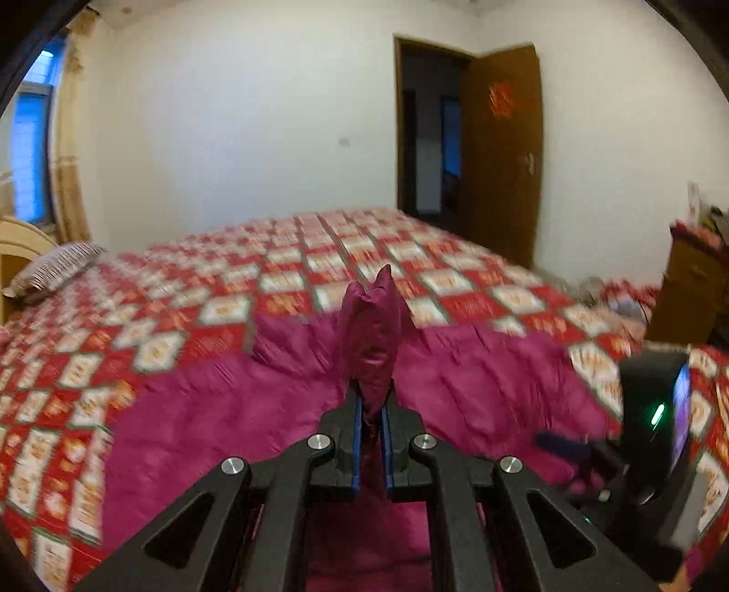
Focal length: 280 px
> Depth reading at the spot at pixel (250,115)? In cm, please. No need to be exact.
About 147 cm
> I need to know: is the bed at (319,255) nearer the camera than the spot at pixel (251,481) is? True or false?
False
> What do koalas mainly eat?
Eucalyptus leaves
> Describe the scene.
A gripper is holding up a bunched part of a magenta cloth item spread over a red and white patterned bed cover. Behind it are pale walls, a wooden door and a window with a curtain. A dark device with a lit screen is at the right.
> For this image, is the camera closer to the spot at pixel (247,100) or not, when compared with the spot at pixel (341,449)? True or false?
False
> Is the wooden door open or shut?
Open
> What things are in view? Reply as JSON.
["bed", "patterned bed cover", "magenta cloth item", "gripper", "pillow", "curtain", "window", "door", "dark device with a lit screen", "wooden furniture"]
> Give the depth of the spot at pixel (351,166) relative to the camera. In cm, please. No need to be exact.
About 191 cm
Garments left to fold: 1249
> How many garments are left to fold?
There are 1249 garments left to fold.
